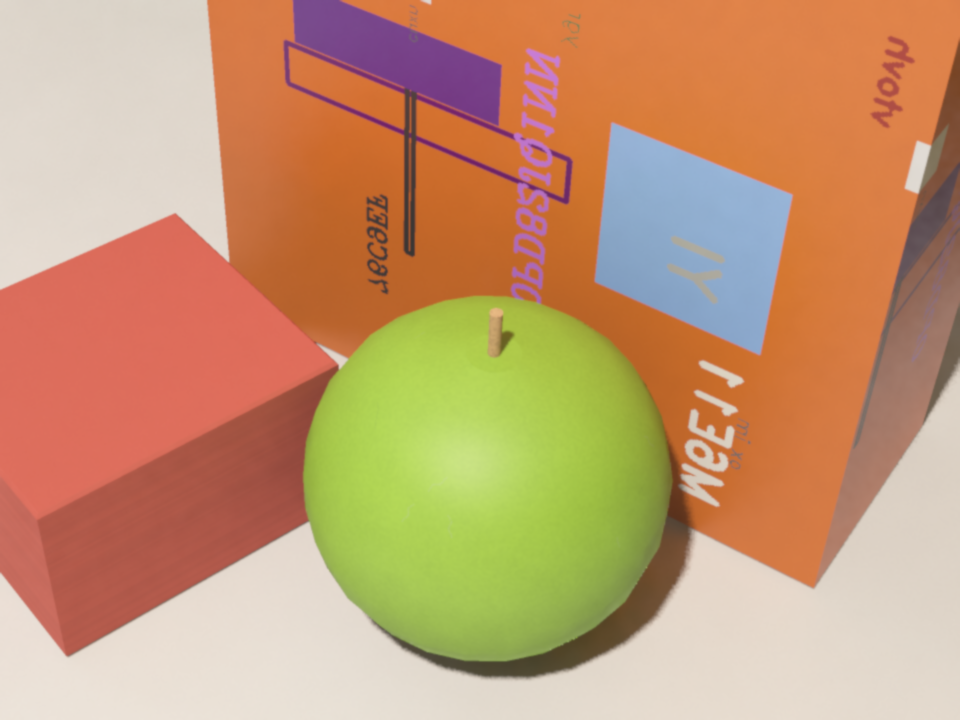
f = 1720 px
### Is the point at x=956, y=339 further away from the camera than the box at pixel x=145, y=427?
yes

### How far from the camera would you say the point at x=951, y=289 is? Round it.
The point at x=951, y=289 sits about 36 cm away.

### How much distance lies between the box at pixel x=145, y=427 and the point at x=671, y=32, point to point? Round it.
Approximately 13 cm.

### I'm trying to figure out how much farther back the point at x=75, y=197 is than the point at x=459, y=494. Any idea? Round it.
About 15 cm further away.

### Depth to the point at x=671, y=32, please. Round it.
Somewhere near 31 cm.

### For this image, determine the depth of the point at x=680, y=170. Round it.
The point at x=680, y=170 sits about 32 cm away.

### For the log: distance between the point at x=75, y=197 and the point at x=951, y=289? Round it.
Approximately 23 cm.

